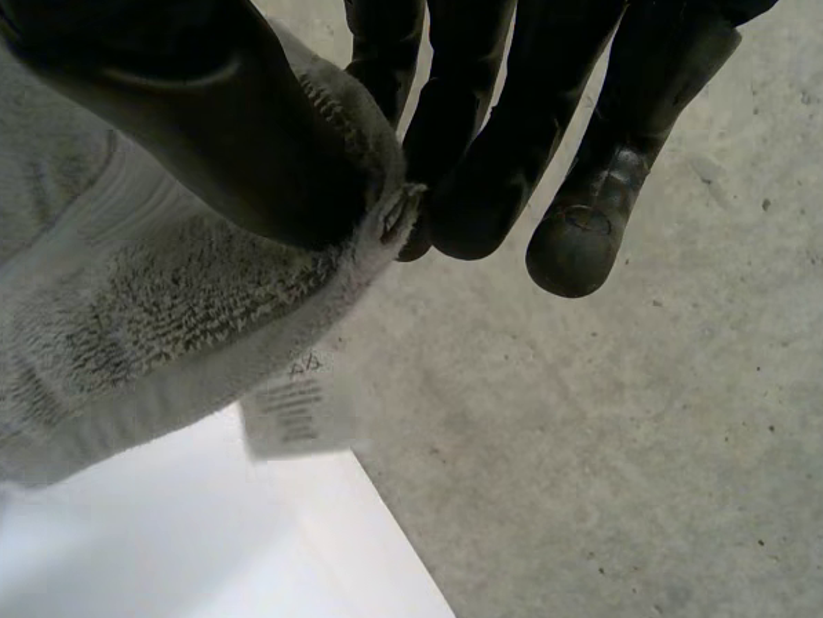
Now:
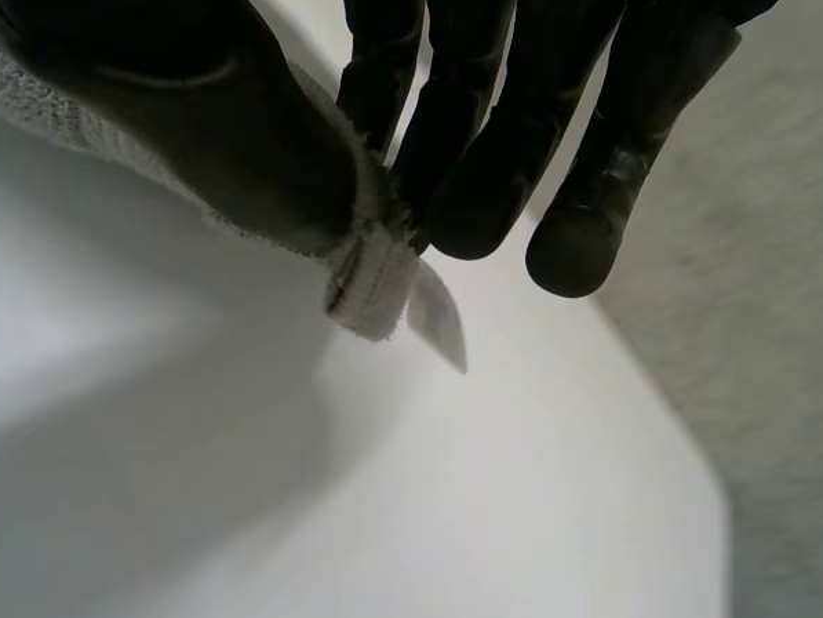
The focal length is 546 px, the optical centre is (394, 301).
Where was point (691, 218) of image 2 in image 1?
[431, 423]
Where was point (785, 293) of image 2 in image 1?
[494, 485]
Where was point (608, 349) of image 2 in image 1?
[368, 527]
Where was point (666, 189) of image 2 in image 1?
[414, 399]
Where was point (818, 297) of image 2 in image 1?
[515, 490]
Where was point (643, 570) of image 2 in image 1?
out of view
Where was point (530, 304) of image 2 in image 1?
[295, 497]
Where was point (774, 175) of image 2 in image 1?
[482, 398]
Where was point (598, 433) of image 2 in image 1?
[338, 610]
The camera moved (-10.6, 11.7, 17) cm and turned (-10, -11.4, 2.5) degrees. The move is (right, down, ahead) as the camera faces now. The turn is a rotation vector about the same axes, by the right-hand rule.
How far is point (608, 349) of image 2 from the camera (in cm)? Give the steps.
In image 1: (368, 527)
Lens distortion: small
Corrected for the turn = (368, 527) rotated by (10, 11.4, -2.5) degrees = (483, 422)
Disparity in x = 483 − 608 = -125 px
Pixels from centre = 483 − 394 = 89 px
Depth = (focal length × move right − pixels from centre × move ahead) / disparity = (546 × (-10.6) − 89 × 17) / (-125) = (-5787.6 − 1513) / (-125) = -7300.6 / (-125) = 58.4 cm
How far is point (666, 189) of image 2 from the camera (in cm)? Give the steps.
In image 1: (414, 399)
Lens distortion: small
Corrected for the turn = (414, 399) rotated by (10, 11.4, -2.5) degrees = (526, 300)
Disparity in x = 526 − 666 = -140 px
Pixels from centre = 526 − 394 = 132 px
Depth = (focal length × move right − pixels from centre × move ahead) / disparity = (546 × (-10.6) − 132 × 17) / (-140) = (-5787.6 − 2244) / (-140) = -8031.6 / (-140) = 57.4 cm
